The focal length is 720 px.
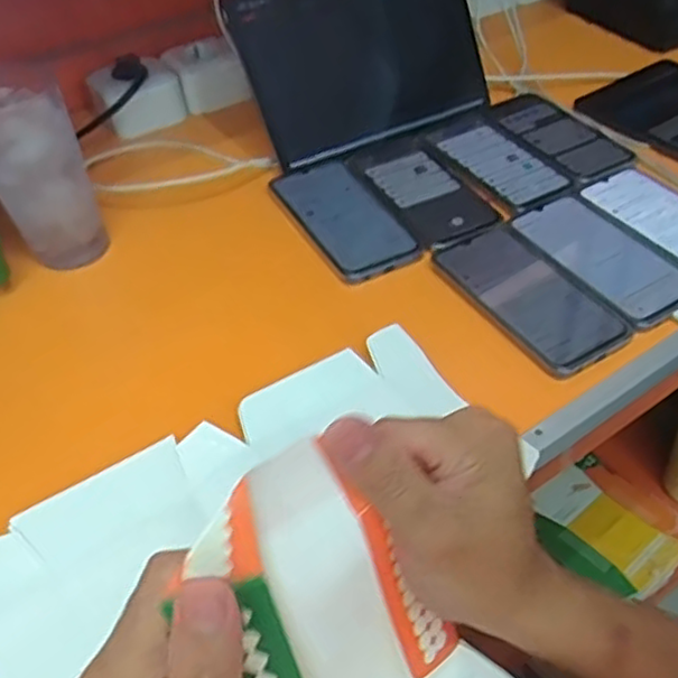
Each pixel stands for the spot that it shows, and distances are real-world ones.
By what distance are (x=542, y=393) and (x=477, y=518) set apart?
26.4 centimetres

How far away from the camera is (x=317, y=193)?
691mm

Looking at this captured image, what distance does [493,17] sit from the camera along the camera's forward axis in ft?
2.675

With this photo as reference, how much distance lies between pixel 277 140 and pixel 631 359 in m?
0.399

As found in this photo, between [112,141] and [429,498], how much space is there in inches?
25.99

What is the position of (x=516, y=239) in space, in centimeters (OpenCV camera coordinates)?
(15.6, -8.6, 62.3)

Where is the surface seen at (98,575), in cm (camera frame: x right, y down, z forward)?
(-14.1, 14.2, 44.4)

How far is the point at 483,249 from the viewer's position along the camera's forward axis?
0.617 meters

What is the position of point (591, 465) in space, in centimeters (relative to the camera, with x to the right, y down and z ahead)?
(39.1, 19.6, 106.7)

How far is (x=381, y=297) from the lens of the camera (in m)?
0.596

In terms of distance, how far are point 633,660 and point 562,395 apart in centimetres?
22.3

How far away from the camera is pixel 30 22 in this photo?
0.823 meters

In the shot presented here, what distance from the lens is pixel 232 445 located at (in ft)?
1.600

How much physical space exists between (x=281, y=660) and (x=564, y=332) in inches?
14.42

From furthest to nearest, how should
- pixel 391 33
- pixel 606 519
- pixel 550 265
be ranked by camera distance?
pixel 606 519 > pixel 391 33 > pixel 550 265

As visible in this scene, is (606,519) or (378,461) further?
(606,519)

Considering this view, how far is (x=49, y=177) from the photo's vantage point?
2.021ft

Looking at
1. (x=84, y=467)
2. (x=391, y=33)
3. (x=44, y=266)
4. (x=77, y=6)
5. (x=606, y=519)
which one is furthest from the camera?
(x=606, y=519)

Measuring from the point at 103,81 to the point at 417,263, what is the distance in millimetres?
416

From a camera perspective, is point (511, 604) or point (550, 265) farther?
point (550, 265)

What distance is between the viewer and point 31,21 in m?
0.822

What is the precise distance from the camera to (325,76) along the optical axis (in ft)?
2.390

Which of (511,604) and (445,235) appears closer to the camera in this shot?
(511,604)
